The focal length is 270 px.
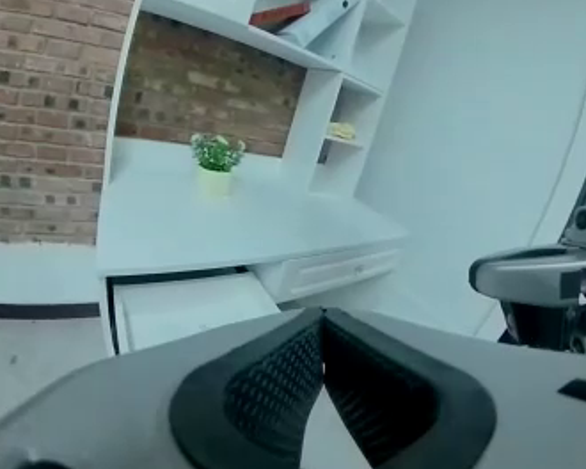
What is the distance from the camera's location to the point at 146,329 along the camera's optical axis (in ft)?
1.90

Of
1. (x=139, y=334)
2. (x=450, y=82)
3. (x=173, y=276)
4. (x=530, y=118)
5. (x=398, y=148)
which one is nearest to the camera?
(x=139, y=334)

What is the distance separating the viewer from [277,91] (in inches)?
42.29

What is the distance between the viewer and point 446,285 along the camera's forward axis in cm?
117.6

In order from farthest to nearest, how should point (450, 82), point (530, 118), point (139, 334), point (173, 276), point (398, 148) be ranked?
point (398, 148), point (450, 82), point (530, 118), point (173, 276), point (139, 334)

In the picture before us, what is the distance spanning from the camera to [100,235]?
487 millimetres

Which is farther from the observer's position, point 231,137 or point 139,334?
point 231,137

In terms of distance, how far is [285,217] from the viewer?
2.717 ft

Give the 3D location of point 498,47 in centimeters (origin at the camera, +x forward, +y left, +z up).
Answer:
(80.9, -92.6, 80.6)

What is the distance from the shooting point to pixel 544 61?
0.68 metres

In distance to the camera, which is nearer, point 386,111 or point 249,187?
point 249,187

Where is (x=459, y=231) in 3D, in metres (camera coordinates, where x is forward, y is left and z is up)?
(1.104, -0.754, -0.013)

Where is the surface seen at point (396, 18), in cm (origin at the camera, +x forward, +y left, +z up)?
(83.4, -42.8, 88.7)

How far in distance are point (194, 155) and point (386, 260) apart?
0.76 m

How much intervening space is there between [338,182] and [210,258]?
0.86m

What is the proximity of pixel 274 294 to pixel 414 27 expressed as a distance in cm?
150.9

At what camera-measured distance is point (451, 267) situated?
114.8 cm

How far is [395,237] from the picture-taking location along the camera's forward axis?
944 mm

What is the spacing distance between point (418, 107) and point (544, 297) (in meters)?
1.32

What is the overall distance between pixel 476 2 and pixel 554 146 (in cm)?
81.4

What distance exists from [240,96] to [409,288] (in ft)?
4.04

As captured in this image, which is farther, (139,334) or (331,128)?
(331,128)

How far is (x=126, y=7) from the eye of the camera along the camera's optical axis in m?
0.62
